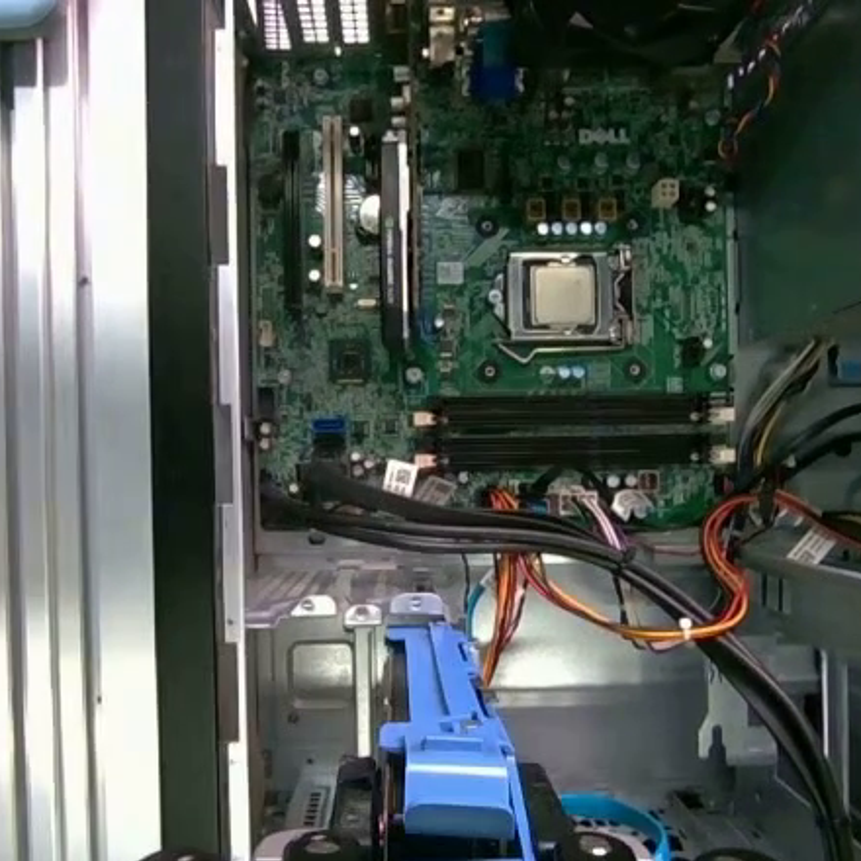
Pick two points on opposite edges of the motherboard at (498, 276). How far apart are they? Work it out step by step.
Real span ≈ 24.5 cm
Edges: (253, 279), (727, 274)
Span in pixels = sqrt((727 - 253)^2 + (279 - 274)^2) = 474 px
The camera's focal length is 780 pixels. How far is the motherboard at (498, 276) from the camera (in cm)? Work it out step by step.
Distance = focal length * real span / span in pixels = 780 * 24.5 / 474 = 40.3 cm
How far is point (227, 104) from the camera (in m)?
0.248
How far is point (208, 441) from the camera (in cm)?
24.0
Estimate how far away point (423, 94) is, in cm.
39.5
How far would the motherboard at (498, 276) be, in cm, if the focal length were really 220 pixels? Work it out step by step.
Distance = focal length * real span / span in pixels = 220 * 24.5 / 474 = 11.4 cm
